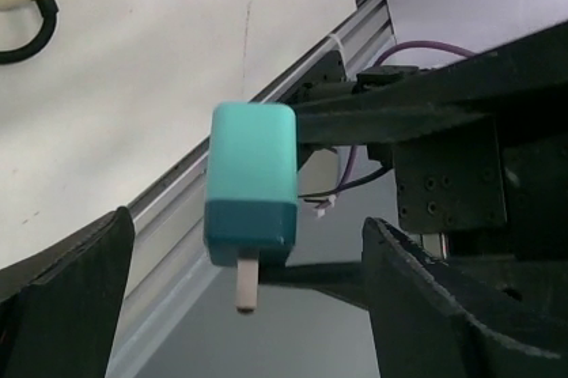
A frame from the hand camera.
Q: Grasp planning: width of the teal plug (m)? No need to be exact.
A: It's about 0.03 m across.
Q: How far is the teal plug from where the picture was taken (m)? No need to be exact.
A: I'd say 0.15 m.
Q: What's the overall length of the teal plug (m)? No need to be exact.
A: About 0.06 m, I think.
